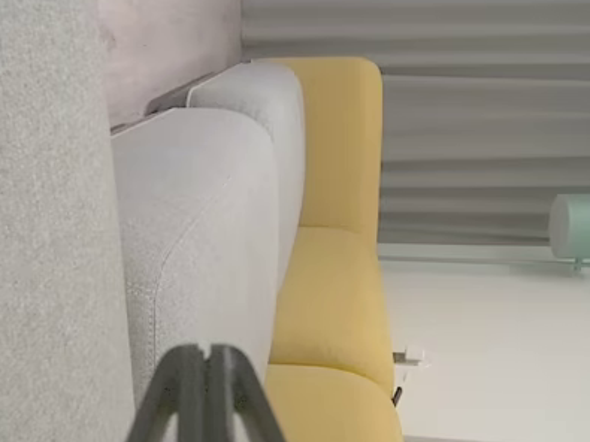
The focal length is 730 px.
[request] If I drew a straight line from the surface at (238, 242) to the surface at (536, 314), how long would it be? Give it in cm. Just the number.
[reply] 223
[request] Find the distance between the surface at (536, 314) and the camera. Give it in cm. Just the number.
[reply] 294
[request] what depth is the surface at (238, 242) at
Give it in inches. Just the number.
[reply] 39
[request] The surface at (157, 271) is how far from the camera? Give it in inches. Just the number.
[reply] 26
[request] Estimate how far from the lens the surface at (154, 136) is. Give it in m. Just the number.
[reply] 1.16
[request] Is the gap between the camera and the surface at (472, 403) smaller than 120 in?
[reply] Yes.
